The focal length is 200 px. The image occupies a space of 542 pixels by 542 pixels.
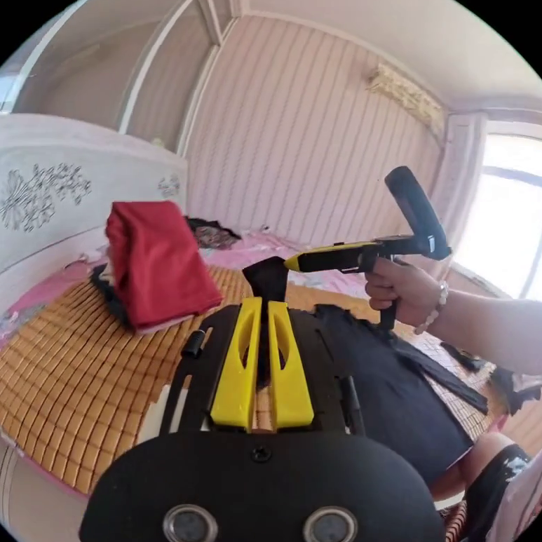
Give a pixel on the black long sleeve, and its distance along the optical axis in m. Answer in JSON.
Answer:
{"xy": [385, 383], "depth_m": 0.403}

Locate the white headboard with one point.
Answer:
(35, 200)

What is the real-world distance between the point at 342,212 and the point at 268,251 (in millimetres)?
1104

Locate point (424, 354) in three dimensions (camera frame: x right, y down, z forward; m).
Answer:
(0.596, 0.299, 0.575)

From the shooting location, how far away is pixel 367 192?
1865 millimetres

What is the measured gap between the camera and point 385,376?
16.78 inches

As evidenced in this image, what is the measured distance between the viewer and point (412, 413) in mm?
313

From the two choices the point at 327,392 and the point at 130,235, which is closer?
the point at 327,392

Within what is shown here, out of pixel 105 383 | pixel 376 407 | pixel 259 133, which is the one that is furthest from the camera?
pixel 259 133

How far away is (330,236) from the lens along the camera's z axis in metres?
2.009

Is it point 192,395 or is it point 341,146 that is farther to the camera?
point 341,146

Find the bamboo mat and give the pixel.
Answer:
(70, 383)

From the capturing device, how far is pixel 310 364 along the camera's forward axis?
75 mm

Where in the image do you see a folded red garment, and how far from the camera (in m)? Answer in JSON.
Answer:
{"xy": [154, 263], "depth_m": 0.386}

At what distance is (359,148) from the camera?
1697mm

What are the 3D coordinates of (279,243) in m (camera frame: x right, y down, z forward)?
(0.068, -0.223, 1.601)

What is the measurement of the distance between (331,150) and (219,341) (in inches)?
83.00

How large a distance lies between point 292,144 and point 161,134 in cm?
121.5

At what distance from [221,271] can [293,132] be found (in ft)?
5.230

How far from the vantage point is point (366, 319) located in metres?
0.681

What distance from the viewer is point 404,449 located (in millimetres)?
224
